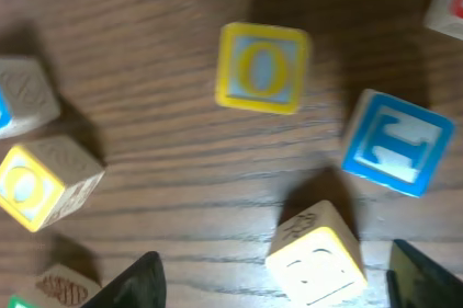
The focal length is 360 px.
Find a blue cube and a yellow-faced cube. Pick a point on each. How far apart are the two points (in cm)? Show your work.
Blue cube: pixel (398, 134), depth: about 12.4 cm
Yellow-faced cube: pixel (313, 259), depth: about 13.7 cm
Gap in the image plane: about 5.5 cm
Depth gap = 13.7 - 12.4 = 1.3 cm
Distance = sqrt(gap in the image plane^2 + depth gap^2) = sqrt(5.5^2 + 1.3^2) = 5.7 cm
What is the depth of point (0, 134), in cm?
15.9
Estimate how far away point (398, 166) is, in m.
0.125
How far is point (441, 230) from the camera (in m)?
0.158
